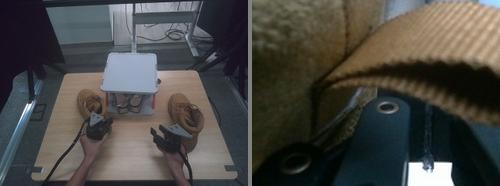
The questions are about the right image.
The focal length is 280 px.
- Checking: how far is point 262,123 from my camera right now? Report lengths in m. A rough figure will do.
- ~0.07m.
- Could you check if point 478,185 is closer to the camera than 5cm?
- No.
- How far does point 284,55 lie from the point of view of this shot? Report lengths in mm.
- ~58mm.
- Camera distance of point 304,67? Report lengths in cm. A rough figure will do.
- ~7cm.
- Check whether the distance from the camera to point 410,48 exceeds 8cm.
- No.
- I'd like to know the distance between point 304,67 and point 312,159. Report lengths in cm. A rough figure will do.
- ~2cm.
